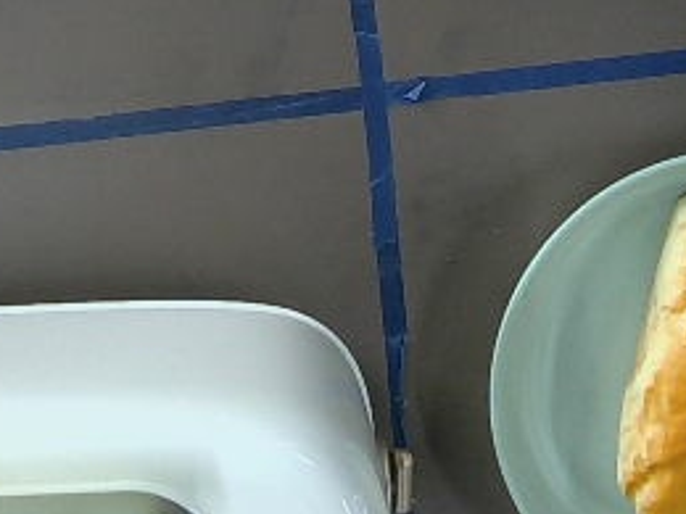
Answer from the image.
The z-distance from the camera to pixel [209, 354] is 430 mm.
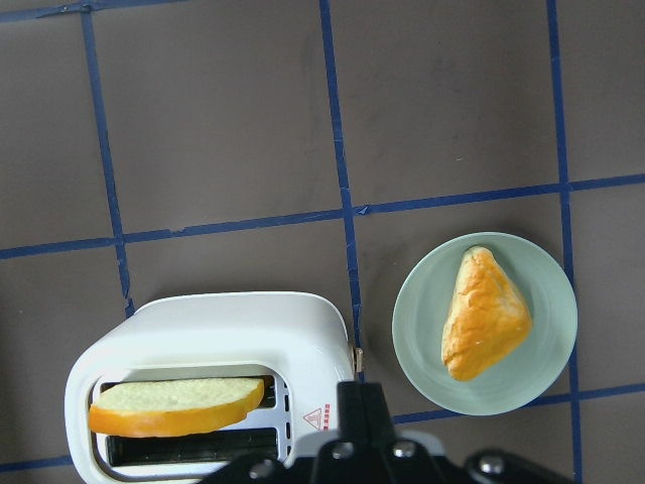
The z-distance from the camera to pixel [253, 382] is 346 mm.
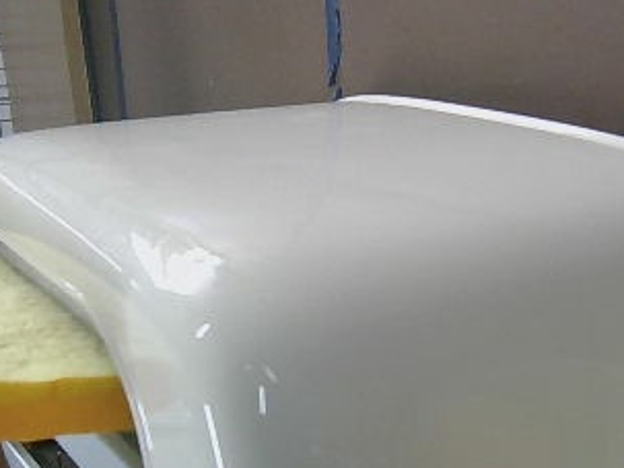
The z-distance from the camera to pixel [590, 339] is 180 mm.
